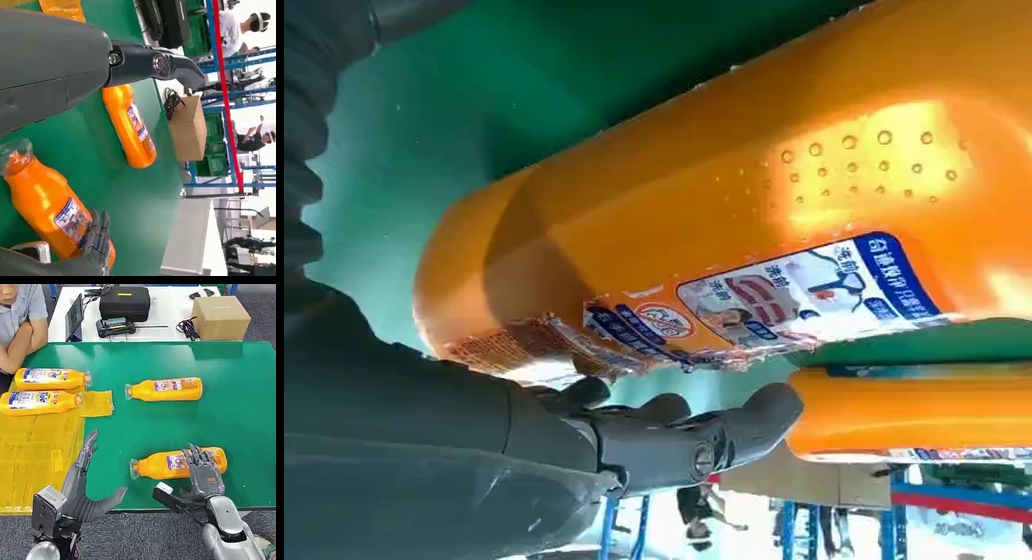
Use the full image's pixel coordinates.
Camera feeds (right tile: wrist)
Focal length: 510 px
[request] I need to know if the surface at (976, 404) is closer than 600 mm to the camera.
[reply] yes
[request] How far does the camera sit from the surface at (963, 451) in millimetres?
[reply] about 340 mm
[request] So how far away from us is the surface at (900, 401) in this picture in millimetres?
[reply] about 361 mm
